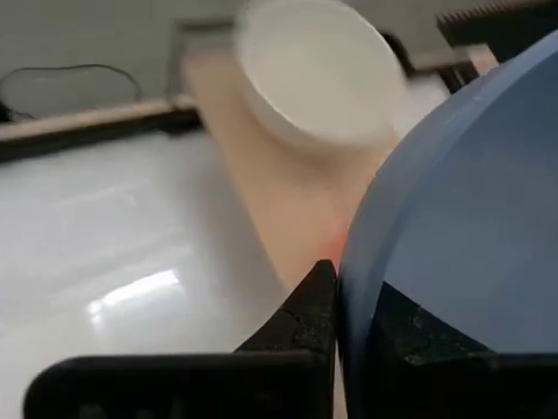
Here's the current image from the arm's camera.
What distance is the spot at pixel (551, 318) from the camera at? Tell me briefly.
The distance between the lens and the spot at pixel (551, 318) is 5.3in.
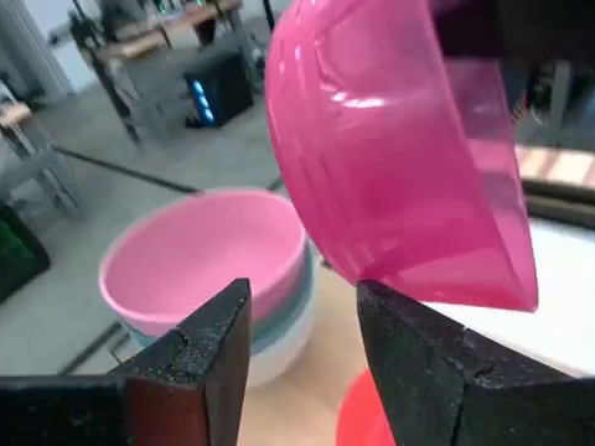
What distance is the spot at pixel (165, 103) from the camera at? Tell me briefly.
The distance between the lens and the spot at pixel (165, 103) is 143.4in.
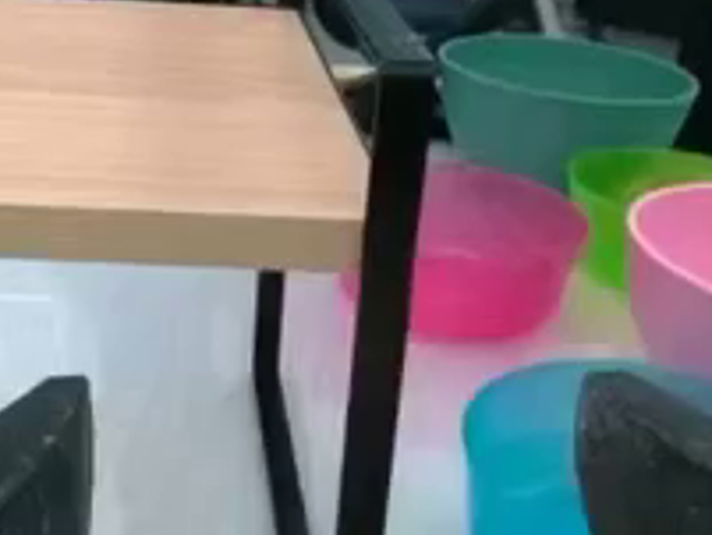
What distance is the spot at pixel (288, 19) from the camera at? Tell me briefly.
The distance between the lens and the spot at pixel (288, 19) is 15.5in.
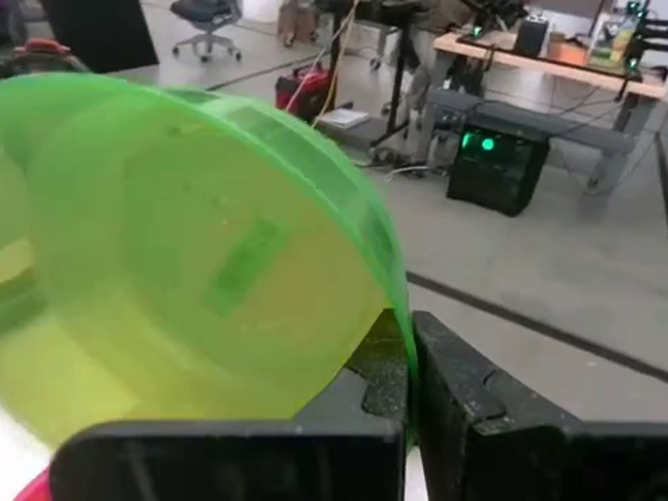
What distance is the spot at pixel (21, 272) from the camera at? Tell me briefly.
The distance between the lens and the spot at pixel (21, 272) is 5.7in.
